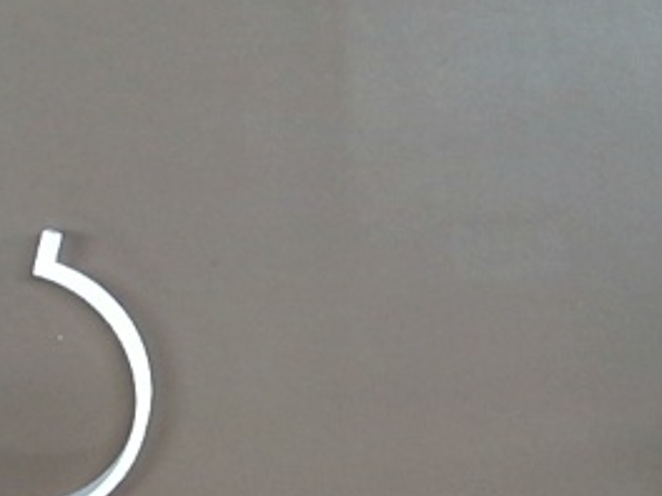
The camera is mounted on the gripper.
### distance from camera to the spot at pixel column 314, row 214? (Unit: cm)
56.9 cm

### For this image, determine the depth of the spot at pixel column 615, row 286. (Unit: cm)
59.5 cm

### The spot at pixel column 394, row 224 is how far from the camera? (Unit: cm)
57.5 cm

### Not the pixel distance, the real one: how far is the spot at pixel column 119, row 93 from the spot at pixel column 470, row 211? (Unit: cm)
21.2 cm

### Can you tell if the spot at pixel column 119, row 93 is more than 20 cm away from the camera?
yep

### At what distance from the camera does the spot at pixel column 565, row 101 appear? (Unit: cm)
58.3 cm

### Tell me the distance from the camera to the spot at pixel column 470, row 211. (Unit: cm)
58.0 cm

